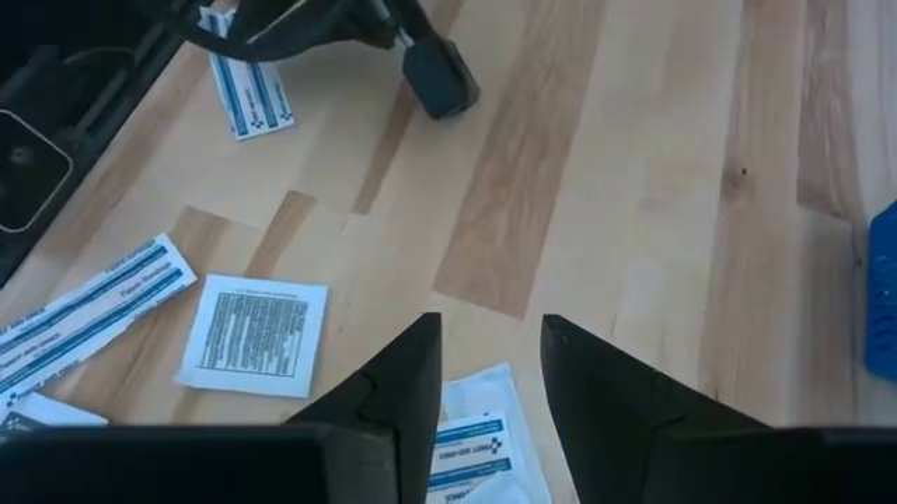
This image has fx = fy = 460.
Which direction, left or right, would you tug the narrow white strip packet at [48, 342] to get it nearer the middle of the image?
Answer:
right
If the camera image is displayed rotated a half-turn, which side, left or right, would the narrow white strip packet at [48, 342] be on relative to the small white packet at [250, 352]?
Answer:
right
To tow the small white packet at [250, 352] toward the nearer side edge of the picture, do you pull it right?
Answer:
no
